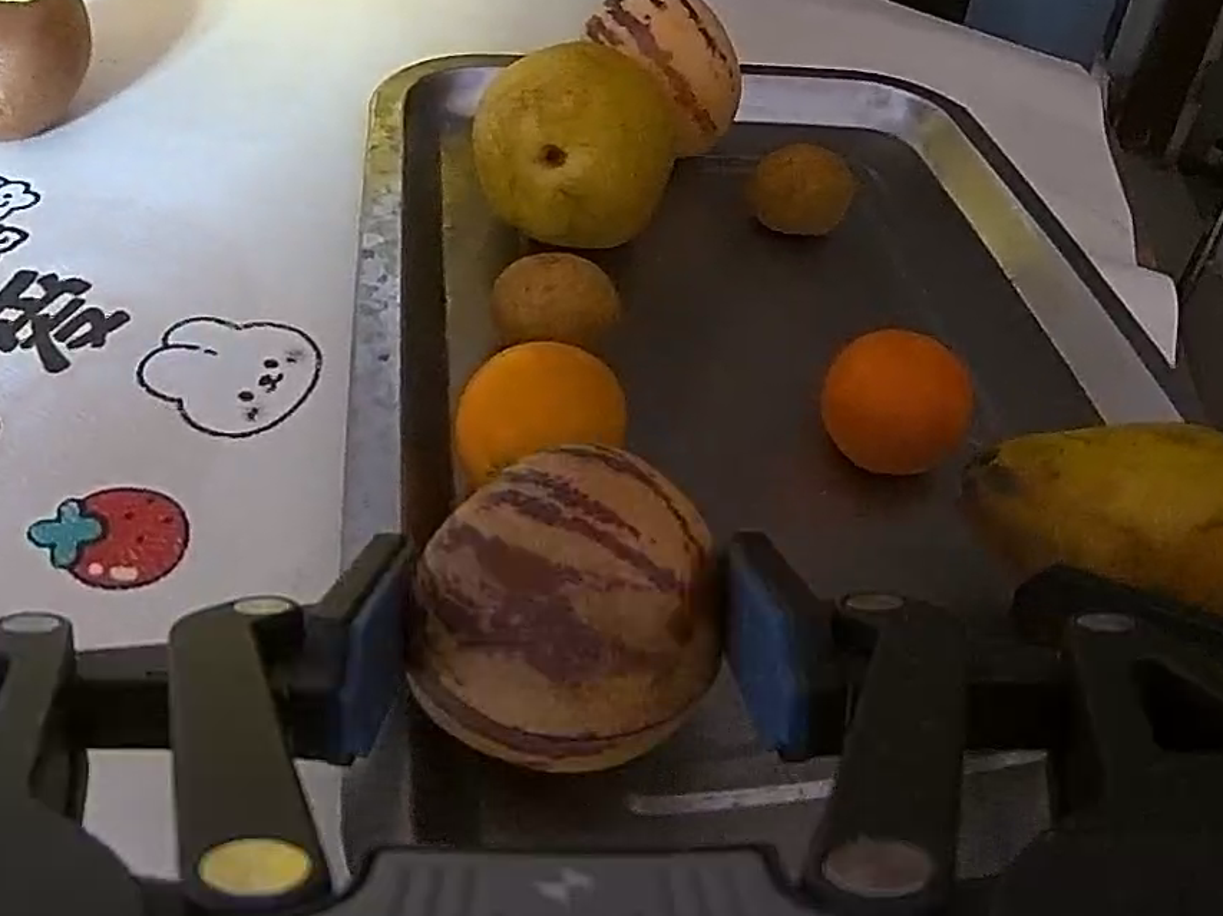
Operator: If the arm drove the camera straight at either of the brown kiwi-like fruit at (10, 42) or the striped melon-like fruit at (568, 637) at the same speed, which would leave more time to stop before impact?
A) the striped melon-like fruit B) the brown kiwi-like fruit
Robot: B) the brown kiwi-like fruit
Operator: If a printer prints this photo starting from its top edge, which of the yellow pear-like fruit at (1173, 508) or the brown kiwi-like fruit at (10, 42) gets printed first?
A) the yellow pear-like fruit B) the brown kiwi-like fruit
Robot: B) the brown kiwi-like fruit
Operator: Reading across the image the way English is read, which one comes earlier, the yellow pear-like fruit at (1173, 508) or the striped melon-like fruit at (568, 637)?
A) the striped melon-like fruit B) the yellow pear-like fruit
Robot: A) the striped melon-like fruit
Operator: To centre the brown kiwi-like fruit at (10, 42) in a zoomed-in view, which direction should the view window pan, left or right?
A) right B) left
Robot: B) left
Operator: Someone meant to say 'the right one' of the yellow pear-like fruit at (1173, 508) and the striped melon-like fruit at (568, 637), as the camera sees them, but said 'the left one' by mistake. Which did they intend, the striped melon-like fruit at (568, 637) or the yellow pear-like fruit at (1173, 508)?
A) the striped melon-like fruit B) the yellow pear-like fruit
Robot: B) the yellow pear-like fruit
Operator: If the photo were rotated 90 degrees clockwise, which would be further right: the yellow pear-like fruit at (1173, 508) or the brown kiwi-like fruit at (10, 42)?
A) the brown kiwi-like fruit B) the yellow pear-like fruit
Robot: A) the brown kiwi-like fruit
